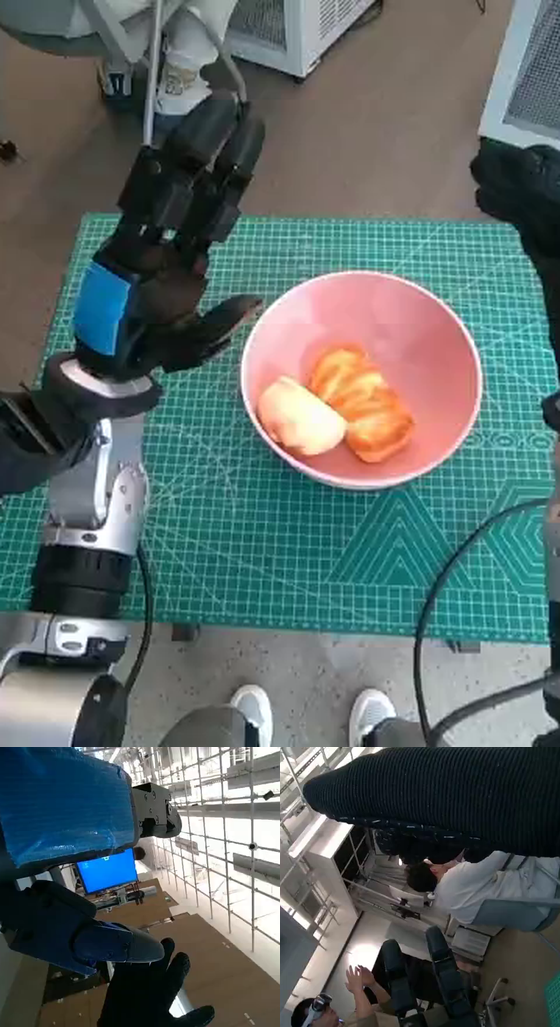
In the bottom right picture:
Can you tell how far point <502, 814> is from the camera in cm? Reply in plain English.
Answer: Approximately 7.4 cm.
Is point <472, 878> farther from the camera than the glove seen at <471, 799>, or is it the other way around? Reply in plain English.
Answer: Point <472, 878> is the more distant one.
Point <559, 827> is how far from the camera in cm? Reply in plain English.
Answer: That's 6.9 cm.
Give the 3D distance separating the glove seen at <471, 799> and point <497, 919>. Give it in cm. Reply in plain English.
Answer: I'd say 116.5 cm.
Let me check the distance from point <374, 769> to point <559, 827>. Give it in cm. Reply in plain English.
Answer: About 6.4 cm apart.
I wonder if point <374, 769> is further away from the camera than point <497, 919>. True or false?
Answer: false
